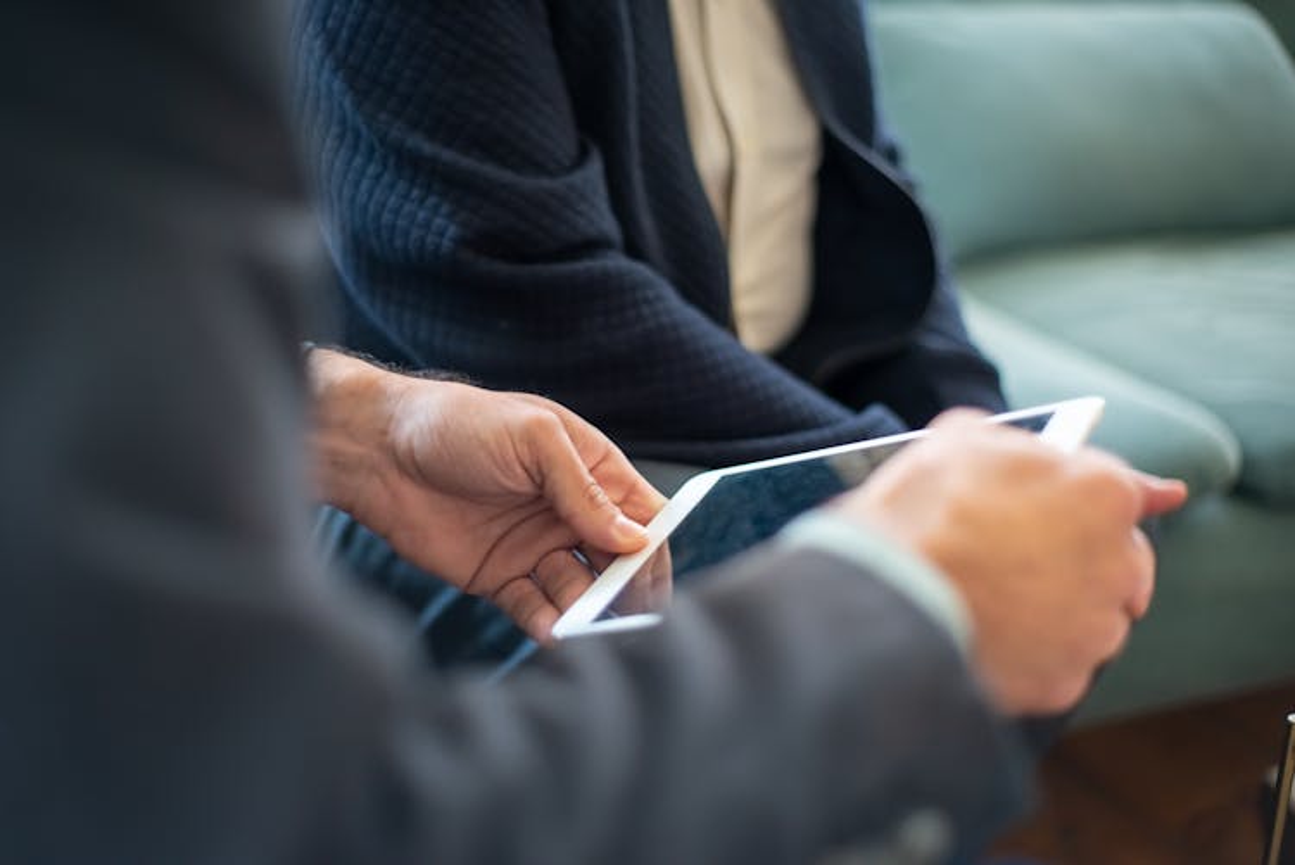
Prompt: What's the straight distance from the spot at pixel (384, 11) over to the white tablet at (760, 517) (m)? No need to be exact. Answer in JSON.
Response: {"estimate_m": 0.31}

Prompt: What's the straight distance from the spot at pixel (232, 736) over to the spot at pixel (703, 54) (m)? No need to be exact. Answer in JSON.
Response: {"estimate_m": 0.64}

Prompt: In terms of distance from the camera, does the spot at pixel (232, 736) exceed the spot at pixel (384, 11)? Answer in JSON.
Response: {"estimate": false}

Prompt: Who's closer to the camera, the white tablet at (760, 517) or the spot at pixel (703, 54)? Answer in JSON.
Response: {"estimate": "white tablet at (760, 517)"}

